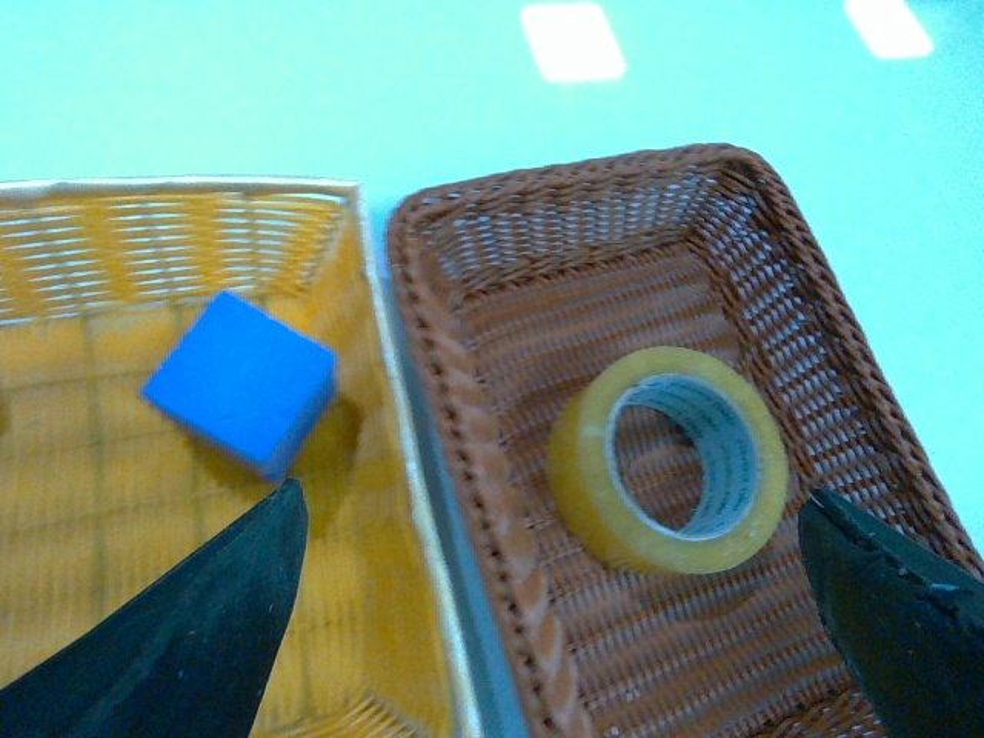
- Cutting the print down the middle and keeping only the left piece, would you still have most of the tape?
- no
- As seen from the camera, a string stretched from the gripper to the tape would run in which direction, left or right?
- right
